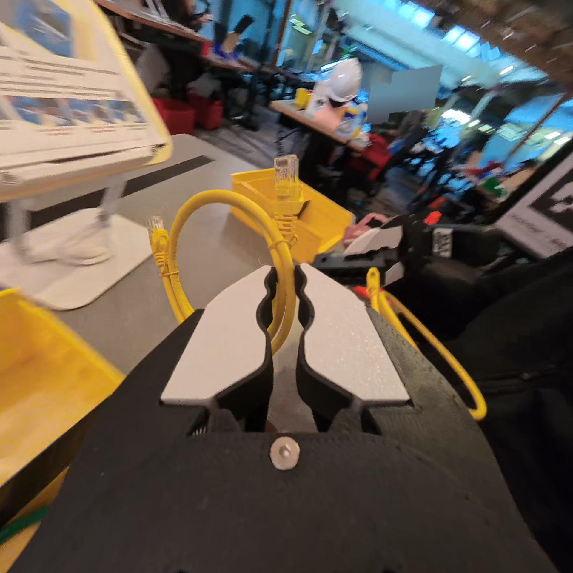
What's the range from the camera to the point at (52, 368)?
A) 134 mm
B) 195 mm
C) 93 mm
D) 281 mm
D
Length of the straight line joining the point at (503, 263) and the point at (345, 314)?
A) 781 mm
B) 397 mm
A
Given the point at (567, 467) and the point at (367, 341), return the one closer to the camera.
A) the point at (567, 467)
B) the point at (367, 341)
B
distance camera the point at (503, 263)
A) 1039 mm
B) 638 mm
B
